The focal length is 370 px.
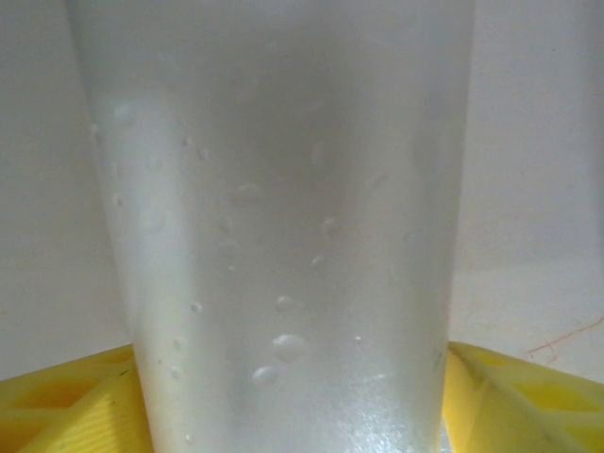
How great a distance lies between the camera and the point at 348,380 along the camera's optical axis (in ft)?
0.239

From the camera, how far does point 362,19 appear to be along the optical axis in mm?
62

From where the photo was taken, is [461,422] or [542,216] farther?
[542,216]

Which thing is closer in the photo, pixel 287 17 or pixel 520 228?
pixel 287 17

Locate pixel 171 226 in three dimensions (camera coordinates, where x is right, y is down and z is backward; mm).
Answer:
(-23, 0, -65)

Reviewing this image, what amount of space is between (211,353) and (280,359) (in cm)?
1.3

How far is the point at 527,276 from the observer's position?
4.42 inches

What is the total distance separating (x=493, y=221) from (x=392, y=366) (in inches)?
2.31

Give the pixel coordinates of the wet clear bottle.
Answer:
(283,236)

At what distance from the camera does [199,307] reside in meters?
0.068

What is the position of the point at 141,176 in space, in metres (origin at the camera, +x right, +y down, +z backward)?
(-0.028, -0.009, -0.065)

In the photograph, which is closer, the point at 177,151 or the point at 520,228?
the point at 177,151

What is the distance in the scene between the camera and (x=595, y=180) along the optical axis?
4.08 inches

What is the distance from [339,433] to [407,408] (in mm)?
15

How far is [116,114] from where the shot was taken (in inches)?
2.52

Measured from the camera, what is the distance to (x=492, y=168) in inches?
4.05

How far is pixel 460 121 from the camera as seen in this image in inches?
3.79
